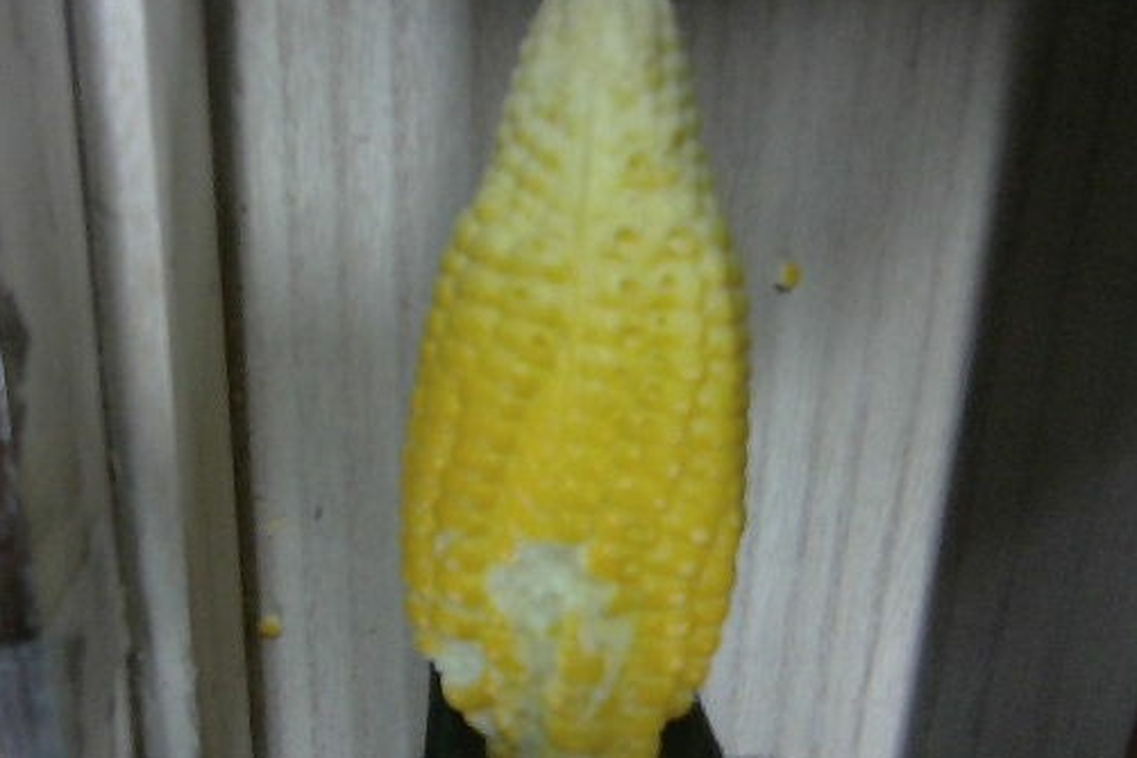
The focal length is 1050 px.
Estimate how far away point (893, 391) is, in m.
0.196
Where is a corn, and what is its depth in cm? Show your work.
Pixel: (575, 439)
Endpoints: (414, 414), (745, 414)
Size in pixels = 745 - 414 = 331 px
Real size ≈ 4.1 cm
Distance = focal length × real size / size in pixels = 1050 × 4.1 / 331 = 13.0 cm
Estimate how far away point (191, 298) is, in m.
0.157
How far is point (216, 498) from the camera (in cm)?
17.2
